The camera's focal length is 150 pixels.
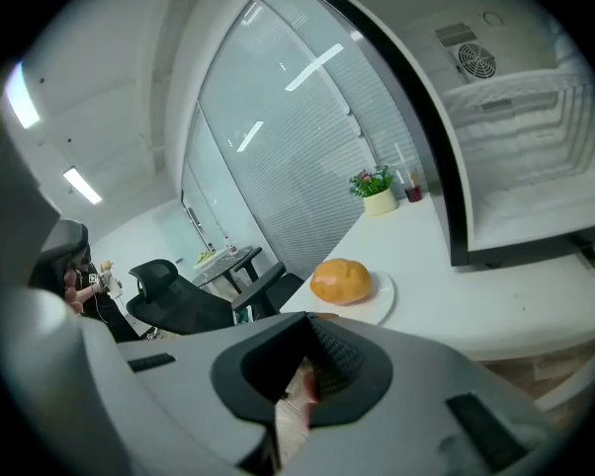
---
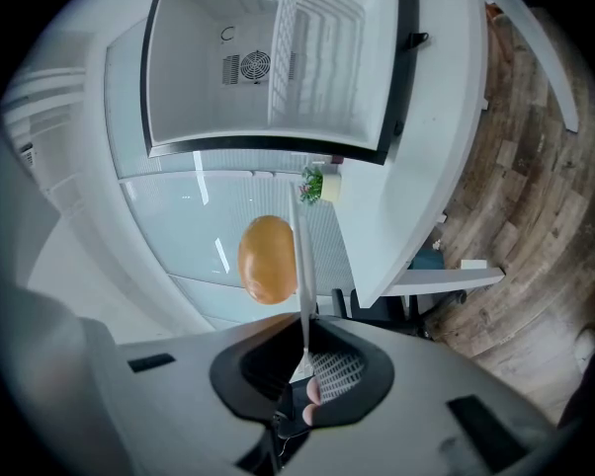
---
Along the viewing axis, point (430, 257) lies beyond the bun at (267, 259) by 569mm.
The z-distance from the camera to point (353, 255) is 394mm.
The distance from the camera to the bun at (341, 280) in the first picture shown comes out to 188mm.
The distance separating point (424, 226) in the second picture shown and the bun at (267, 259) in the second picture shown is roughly 202mm.
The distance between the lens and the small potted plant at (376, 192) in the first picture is 487mm.
